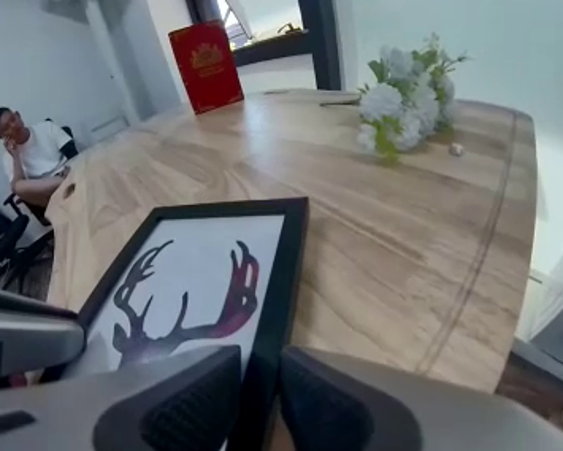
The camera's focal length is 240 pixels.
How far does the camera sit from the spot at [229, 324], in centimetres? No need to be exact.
12
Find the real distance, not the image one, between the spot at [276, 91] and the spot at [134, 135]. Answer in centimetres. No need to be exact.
53
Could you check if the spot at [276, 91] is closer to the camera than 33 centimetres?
no
